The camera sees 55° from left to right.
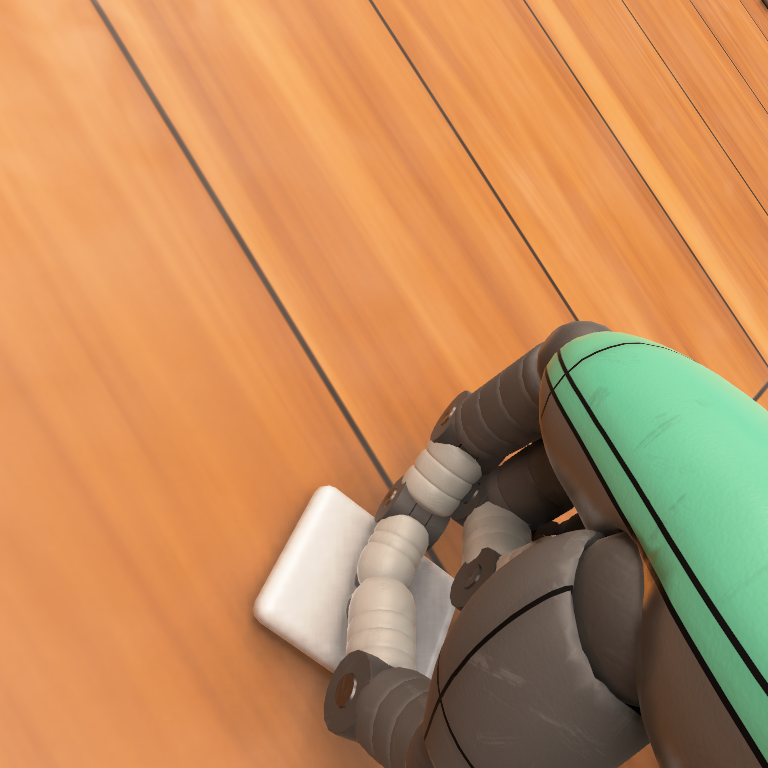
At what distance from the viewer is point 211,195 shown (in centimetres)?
21.8

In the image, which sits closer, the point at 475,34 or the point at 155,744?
the point at 155,744

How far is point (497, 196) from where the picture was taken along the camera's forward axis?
0.305m

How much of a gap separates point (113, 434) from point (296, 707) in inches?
2.98

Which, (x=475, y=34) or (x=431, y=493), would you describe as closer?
(x=431, y=493)

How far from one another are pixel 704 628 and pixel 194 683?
116 millimetres

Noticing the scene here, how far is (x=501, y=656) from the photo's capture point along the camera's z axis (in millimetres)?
99

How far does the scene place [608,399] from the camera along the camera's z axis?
11.3cm

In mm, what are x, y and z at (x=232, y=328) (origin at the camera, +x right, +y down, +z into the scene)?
(-42, -15, 202)

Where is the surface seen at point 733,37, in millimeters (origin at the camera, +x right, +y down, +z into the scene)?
(288, -286, 607)

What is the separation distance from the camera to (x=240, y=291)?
0.209 m

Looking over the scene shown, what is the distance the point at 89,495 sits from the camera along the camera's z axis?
0.532ft

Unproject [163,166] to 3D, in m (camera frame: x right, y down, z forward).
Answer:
(-0.064, -0.063, 0.212)

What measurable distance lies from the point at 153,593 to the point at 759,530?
12.5cm

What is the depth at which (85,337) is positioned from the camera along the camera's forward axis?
0.177 meters

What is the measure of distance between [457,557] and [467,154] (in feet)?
0.567

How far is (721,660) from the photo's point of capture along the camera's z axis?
76 millimetres

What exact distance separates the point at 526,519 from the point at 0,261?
0.137 m

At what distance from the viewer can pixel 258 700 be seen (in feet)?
0.539

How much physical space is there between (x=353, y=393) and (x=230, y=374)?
0.039 meters

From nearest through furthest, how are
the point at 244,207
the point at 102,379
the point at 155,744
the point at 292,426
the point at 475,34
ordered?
the point at 155,744
the point at 102,379
the point at 292,426
the point at 244,207
the point at 475,34

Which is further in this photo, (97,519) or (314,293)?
(314,293)

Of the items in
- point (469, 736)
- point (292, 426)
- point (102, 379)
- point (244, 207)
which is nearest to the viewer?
point (469, 736)
